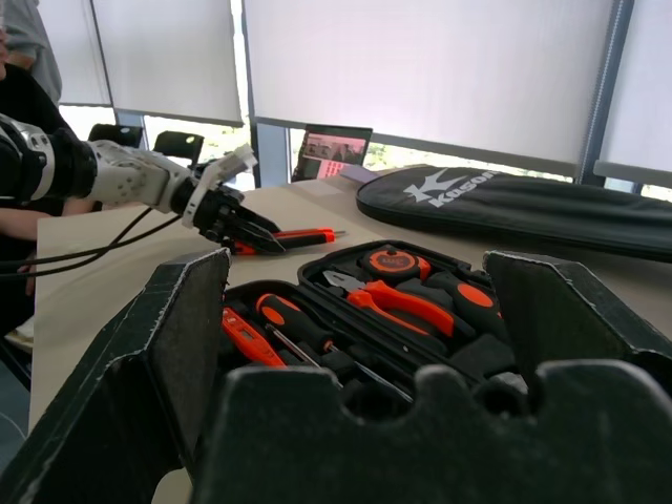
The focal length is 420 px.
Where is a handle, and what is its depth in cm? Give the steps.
Position in the image: (276, 310)
Endpoints: (286, 334), (301, 311)
Apparent size = √((301 - 286)² + (334 - 311)²) = 27 px
Physical size ≈ 2.1 cm
Depth = focal length · physical size / apparent size = 420 · 2.1 / 27 = 32.7 cm
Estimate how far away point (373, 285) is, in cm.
35.9
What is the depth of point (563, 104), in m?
0.84
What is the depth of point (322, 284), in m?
0.39
